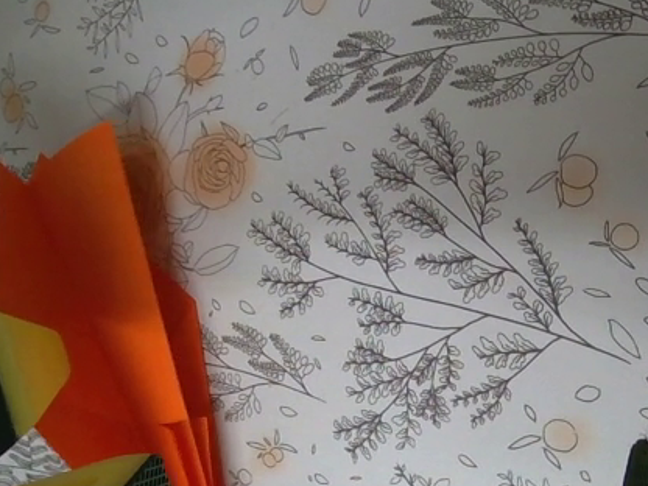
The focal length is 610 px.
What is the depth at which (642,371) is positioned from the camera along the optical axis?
14.3 centimetres

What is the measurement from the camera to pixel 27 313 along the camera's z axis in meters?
0.228

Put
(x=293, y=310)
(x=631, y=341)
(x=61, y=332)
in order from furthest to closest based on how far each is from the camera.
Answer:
(x=61, y=332)
(x=293, y=310)
(x=631, y=341)

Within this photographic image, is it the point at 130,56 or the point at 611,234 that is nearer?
the point at 611,234

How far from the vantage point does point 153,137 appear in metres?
0.230

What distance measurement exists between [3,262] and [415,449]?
0.530 ft

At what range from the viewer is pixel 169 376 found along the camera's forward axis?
212mm

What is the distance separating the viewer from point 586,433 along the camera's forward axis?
15.1cm

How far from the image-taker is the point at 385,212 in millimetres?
181

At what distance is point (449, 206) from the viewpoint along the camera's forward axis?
17.0cm

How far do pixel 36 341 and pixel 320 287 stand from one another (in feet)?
0.274

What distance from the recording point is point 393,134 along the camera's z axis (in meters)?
0.179

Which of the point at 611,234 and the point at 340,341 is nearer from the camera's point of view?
the point at 611,234

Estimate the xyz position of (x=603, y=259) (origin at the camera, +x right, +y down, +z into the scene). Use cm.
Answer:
(7.1, 0.4, 14.8)

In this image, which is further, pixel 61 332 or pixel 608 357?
pixel 61 332

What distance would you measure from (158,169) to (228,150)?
0.108ft

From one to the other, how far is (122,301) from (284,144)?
81mm

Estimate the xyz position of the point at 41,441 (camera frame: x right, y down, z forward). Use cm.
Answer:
(-11.7, 8.3, 26.6)

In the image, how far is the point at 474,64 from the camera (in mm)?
166

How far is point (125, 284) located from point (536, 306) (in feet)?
0.457

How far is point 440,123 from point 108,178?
11.7 cm

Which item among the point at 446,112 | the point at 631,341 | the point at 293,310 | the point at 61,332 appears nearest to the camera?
the point at 631,341

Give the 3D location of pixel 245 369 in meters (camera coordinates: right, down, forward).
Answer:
(-0.026, 0.043, 0.209)
